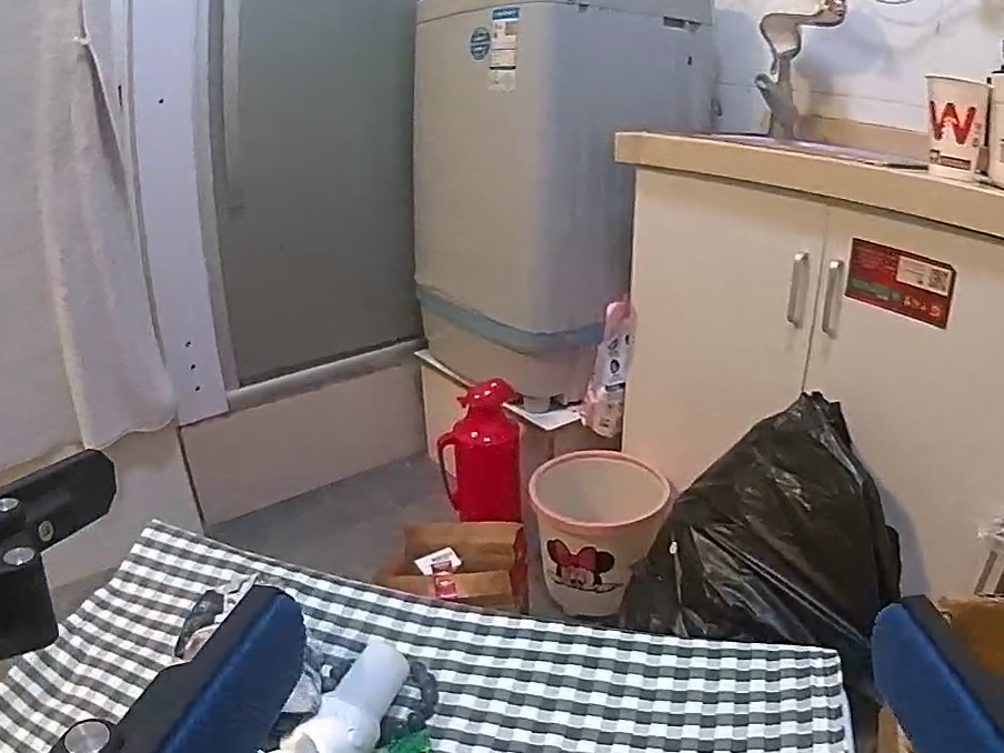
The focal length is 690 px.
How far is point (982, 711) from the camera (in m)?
0.073
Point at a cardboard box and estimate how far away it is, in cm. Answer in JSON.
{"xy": [495, 570], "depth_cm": 92.3}
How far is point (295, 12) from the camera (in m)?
1.113
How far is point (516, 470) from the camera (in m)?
1.229
